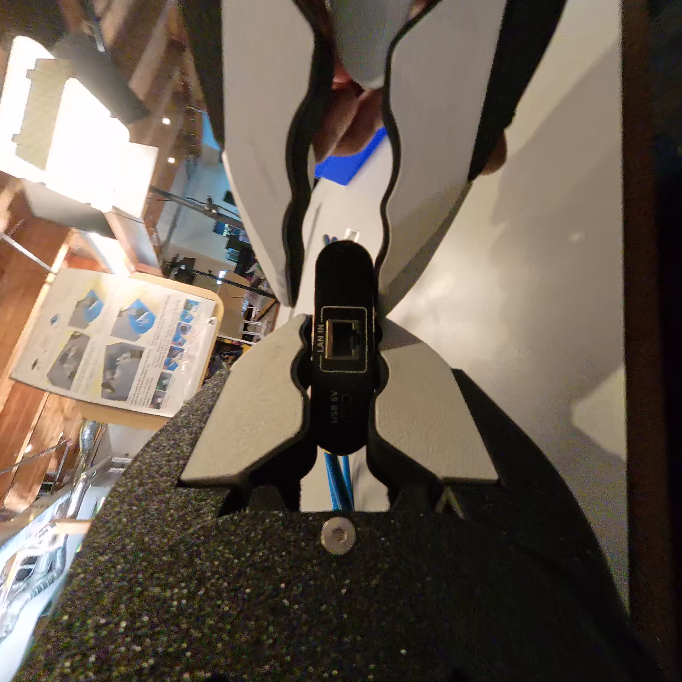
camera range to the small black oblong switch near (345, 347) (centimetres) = 10
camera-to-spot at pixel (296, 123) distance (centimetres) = 8
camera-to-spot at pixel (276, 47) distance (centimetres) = 8
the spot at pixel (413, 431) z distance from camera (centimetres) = 7
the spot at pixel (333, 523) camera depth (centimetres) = 5
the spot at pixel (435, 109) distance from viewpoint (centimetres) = 8
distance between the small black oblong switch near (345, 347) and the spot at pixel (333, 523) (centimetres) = 6
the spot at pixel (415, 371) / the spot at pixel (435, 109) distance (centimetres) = 8
